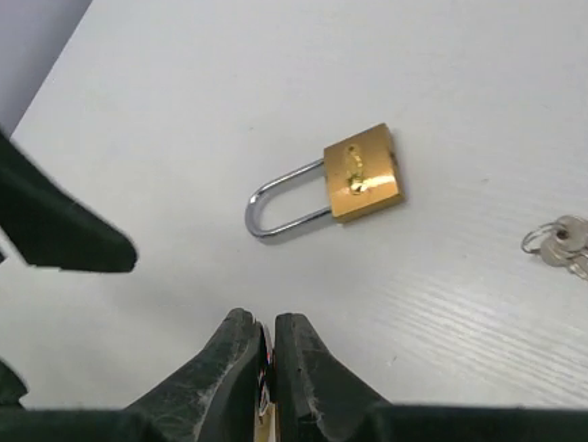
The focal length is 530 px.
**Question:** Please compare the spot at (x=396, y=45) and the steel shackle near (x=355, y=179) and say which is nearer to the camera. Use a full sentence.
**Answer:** When the spot at (x=396, y=45) and the steel shackle near (x=355, y=179) are compared by distance to the camera, the closer is the steel shackle near (x=355, y=179).

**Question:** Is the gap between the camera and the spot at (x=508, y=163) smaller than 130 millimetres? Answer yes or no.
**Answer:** no

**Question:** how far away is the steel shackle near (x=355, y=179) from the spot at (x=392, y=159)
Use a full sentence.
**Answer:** Between the spot at (x=392, y=159) and the steel shackle near (x=355, y=179), the distance is 25 millimetres.

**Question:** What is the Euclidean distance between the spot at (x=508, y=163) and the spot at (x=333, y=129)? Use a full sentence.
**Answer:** The 3D distance between the spot at (x=508, y=163) and the spot at (x=333, y=129) comes to 128 millimetres.

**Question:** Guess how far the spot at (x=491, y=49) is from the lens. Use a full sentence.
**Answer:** In this image, the depth of the spot at (x=491, y=49) is roughly 346 millimetres.

